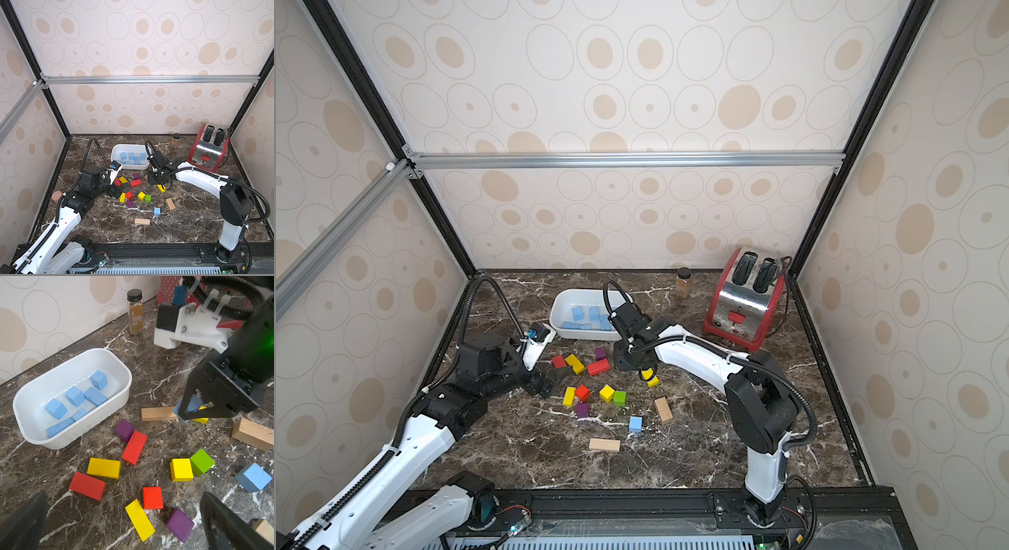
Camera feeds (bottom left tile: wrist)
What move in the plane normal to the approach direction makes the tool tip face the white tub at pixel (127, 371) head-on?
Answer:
Move 6 mm right and 11 mm up.
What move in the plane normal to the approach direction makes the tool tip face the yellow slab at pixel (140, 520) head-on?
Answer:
Move 26 mm right and 165 mm down.
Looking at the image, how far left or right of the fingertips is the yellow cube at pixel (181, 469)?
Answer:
Just about 97 mm right.
